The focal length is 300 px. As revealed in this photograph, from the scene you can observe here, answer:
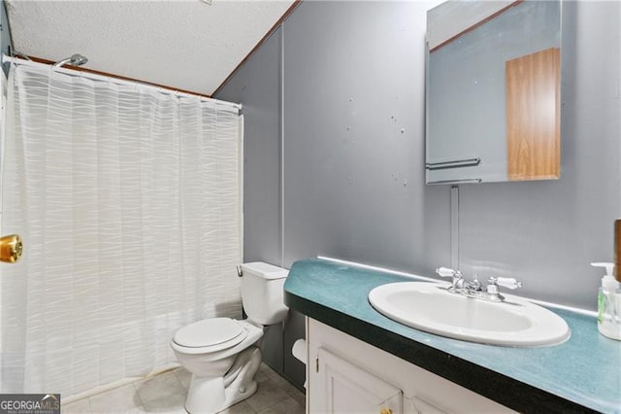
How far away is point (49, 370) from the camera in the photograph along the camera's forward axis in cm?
179

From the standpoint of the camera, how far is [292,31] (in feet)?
6.39

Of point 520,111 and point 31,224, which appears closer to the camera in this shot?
point 520,111

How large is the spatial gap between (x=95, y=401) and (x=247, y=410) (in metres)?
0.96

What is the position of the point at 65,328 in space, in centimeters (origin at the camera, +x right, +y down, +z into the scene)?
(-151, 75, 184)

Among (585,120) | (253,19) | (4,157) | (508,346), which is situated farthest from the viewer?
(253,19)

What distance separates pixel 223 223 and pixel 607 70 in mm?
2307

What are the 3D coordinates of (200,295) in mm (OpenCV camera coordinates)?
(-861, 694, 2328)

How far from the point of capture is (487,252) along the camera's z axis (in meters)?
1.05

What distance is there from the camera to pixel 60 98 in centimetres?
183

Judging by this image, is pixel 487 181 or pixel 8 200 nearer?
pixel 487 181

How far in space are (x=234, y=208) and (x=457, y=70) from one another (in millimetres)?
1916

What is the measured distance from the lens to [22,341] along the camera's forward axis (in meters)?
1.70

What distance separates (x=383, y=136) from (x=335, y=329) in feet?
2.89

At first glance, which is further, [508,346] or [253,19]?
[253,19]

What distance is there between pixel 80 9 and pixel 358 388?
2360 mm

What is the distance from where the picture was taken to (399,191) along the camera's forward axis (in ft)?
4.35

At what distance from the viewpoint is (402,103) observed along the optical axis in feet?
4.31

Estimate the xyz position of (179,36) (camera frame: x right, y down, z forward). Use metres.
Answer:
(-0.89, -1.16, 2.02)

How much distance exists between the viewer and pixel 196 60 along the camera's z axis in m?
2.29

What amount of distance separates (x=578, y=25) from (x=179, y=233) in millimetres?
2361

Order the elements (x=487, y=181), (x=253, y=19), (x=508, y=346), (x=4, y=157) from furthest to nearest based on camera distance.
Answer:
(x=253, y=19) > (x=4, y=157) > (x=487, y=181) > (x=508, y=346)

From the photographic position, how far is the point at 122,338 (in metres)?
2.03
